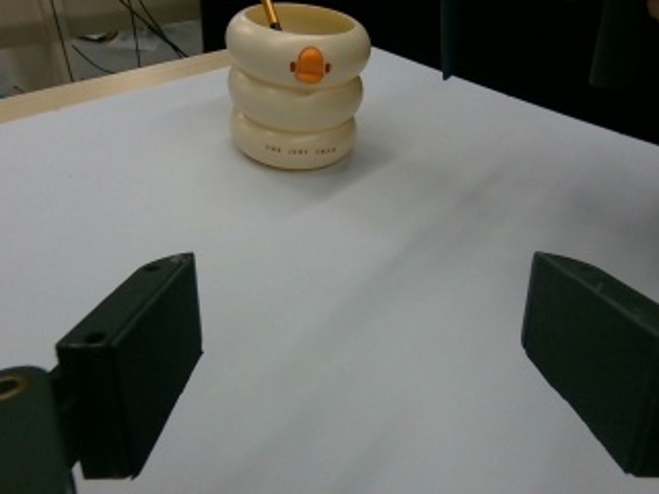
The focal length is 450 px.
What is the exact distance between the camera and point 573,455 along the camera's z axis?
0.645 feet

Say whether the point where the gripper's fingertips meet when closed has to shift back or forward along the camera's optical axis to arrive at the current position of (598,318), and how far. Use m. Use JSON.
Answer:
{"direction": "back", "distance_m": 0.034}

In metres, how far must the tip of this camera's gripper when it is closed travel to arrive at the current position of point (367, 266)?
0.162

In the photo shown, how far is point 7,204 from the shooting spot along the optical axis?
27.9 cm

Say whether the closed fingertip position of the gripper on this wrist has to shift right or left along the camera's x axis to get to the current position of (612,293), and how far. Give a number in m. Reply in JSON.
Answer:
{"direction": "right", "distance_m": 0.042}

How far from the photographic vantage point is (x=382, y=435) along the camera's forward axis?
0.194 metres

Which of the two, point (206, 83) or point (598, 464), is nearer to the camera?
point (598, 464)

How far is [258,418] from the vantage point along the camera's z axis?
19.3cm

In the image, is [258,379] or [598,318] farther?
[258,379]

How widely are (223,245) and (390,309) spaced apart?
0.107 metres

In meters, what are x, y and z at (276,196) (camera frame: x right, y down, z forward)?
(-0.038, -0.036, 0.320)

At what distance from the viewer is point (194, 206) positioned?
11.77 inches

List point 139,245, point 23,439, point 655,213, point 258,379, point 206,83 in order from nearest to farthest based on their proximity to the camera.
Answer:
point 23,439 → point 258,379 → point 139,245 → point 655,213 → point 206,83

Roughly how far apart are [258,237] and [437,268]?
0.114 m

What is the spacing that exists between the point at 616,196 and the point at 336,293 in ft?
0.900

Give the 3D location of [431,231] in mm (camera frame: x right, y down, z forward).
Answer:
(70, -11, 310)

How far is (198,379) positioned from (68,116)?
28.9 centimetres

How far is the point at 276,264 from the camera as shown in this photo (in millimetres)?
267

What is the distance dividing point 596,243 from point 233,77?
0.941ft

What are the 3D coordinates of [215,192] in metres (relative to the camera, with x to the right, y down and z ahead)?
(-0.081, -0.038, 0.315)

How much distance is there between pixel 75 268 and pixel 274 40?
0.182 m

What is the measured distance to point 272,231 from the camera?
0.290 metres

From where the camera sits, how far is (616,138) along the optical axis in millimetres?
460

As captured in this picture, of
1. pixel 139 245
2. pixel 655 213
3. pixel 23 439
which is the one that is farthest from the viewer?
pixel 655 213

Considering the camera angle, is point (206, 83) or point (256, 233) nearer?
point (256, 233)

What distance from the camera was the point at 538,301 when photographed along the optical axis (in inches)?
3.82

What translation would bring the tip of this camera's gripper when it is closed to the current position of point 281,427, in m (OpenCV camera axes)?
(-0.030, 0.070, 0.078)
